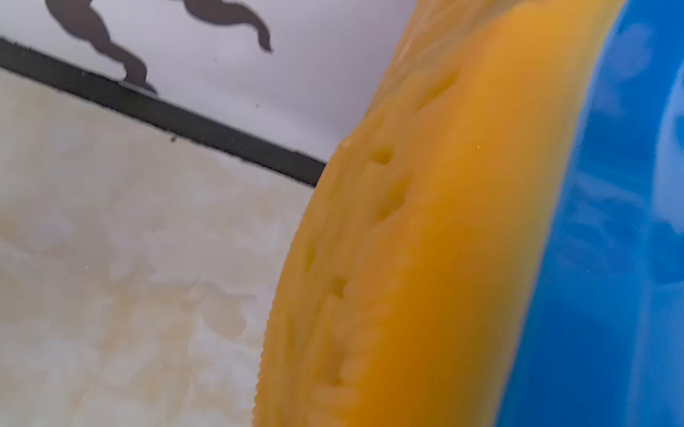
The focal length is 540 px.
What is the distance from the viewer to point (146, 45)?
34.7 centimetres

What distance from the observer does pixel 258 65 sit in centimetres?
36.0

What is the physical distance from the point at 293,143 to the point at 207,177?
9.4 centimetres

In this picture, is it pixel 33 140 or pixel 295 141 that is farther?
pixel 295 141

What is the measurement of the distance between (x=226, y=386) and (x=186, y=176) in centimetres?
12.3

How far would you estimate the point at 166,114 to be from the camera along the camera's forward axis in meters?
0.342

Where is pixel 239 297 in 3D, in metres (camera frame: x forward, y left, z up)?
(0.300, 0.059, -0.045)

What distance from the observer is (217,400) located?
0.871 ft

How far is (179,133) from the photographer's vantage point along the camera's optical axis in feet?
1.106

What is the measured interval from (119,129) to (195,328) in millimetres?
125

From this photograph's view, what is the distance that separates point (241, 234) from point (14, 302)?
12.8 cm

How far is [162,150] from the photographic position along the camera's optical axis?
0.324m

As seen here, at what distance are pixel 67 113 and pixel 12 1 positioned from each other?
0.274 feet

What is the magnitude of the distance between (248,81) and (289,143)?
0.184ft

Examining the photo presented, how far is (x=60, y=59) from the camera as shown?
0.348m

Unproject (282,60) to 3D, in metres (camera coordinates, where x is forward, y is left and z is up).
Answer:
(0.359, 0.041, 0.093)

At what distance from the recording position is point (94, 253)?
0.892ft

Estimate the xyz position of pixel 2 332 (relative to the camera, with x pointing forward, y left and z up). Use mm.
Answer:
(233, 159, -52)

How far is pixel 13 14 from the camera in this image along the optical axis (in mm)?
328
